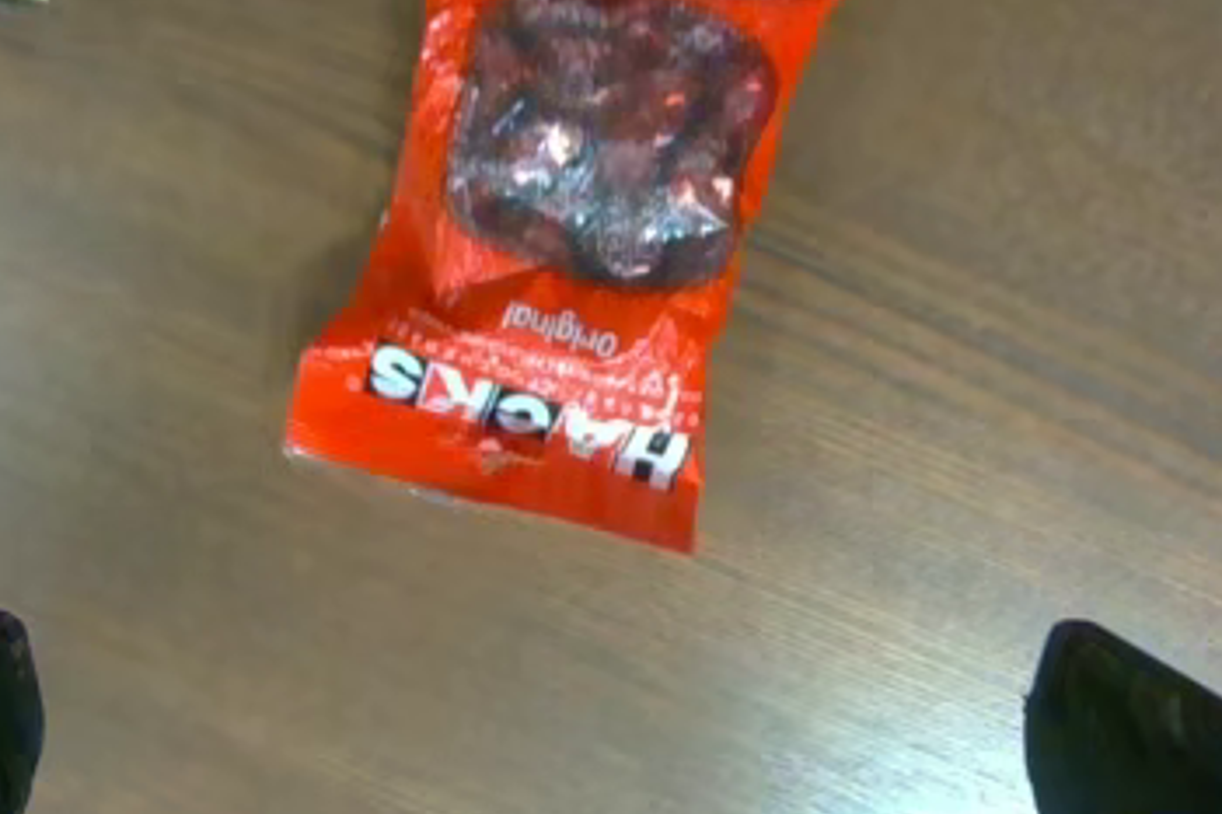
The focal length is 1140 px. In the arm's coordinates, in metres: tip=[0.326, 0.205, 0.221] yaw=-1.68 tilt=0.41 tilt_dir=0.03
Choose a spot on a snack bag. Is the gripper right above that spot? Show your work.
Snack bag: at (504, 382)
Spot straight below the gripper: (577, 376)
Gap right in the picture ≈ -0.020 m
Gap up in the picture ≈ -0.002 m
Picture right, in the arm's axes = (cos(yaw), sin(yaw)) = (cos(-1.68), sin(-1.68)) = (-0.109, -0.994)
Picture up, in the arm's axes = (-sin(yaw), cos(yaw)) = (0.994, -0.109)
Move = gap right · picture right + gap up · picture up = -0.020 · (-0.109, -0.994) + (-0.002) · (0.994, -0.109) = (0.000, 0.020) m
Goal = tip + move = (0.326, 0.205) + (0.000, 0.020) = (0.326, 0.225) m
Length of the move = √(0.000² + 0.020²) = 0.02000 m
Lined up (within 0.02 m)? 0.02000 ≥ 0.02, so no
